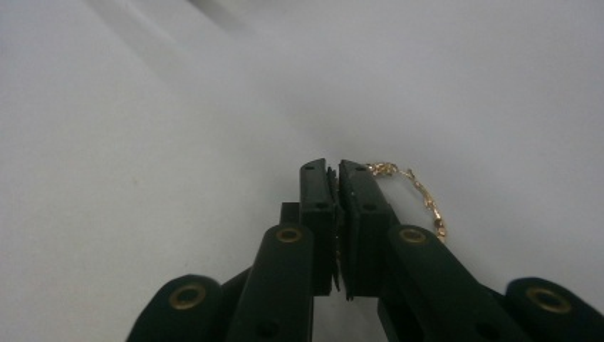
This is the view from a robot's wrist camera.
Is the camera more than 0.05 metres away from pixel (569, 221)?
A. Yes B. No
A

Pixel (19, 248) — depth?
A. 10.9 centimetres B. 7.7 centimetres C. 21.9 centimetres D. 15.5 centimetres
A

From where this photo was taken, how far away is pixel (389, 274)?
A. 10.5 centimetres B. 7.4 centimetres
B

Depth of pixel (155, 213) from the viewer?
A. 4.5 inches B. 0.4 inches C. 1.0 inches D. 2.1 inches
A

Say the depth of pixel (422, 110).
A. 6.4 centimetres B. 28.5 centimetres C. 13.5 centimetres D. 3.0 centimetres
C

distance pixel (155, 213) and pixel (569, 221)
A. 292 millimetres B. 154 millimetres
B

